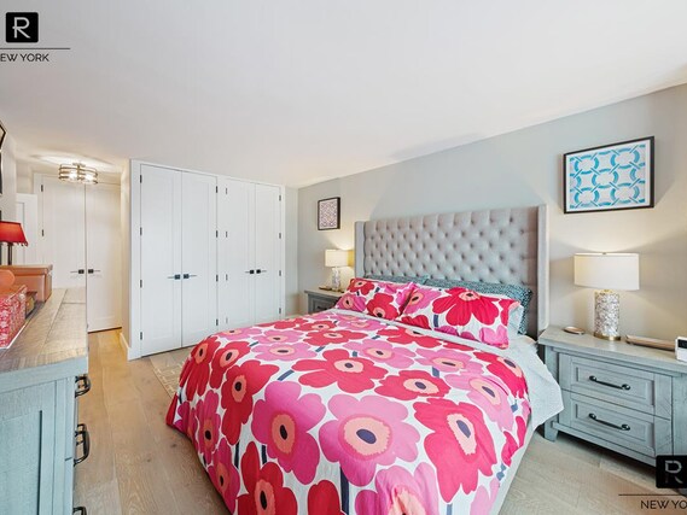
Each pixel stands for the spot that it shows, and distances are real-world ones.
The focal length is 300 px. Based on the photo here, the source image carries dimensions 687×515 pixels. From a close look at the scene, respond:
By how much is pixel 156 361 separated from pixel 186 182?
2180mm

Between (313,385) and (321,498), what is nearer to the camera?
(321,498)

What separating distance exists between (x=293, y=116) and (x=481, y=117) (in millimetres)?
1463

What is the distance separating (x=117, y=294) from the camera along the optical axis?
4791mm

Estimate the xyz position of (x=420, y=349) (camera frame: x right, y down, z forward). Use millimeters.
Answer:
(489, 580, 1919)

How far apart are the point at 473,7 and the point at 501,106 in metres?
1.08

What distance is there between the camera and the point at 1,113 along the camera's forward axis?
7.50ft

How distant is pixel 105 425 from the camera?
89.4 inches

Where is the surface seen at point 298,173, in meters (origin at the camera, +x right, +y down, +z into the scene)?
(-0.59, -1.12, 4.06)

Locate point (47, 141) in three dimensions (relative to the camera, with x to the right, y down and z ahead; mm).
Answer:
(-2739, -1073, 2851)

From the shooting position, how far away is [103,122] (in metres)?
2.44

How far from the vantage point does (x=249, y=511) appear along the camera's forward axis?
4.33 feet

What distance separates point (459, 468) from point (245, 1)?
1989 mm

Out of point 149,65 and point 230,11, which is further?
point 149,65

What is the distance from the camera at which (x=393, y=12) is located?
4.38 ft

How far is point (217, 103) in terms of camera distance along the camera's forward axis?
7.00ft

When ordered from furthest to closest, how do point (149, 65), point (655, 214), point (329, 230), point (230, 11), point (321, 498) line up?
point (329, 230) > point (655, 214) > point (149, 65) > point (230, 11) > point (321, 498)

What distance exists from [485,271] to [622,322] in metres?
0.96

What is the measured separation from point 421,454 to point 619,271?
5.87 feet

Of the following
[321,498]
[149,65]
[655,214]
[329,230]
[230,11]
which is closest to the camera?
[321,498]

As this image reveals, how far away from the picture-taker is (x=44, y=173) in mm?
4176

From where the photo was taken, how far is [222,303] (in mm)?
4291

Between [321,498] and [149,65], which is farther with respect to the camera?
[149,65]
